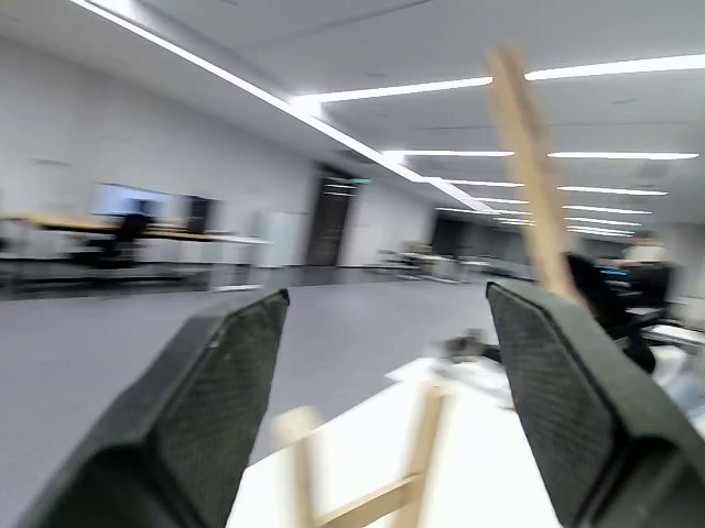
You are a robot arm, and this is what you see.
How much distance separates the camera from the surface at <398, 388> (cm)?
87.0 cm
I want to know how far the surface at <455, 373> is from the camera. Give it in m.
0.916 m
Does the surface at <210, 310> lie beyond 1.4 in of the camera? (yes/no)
yes
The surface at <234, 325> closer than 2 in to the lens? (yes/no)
no
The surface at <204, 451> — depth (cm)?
5.8 cm
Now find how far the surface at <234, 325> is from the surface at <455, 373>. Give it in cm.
91.9 cm
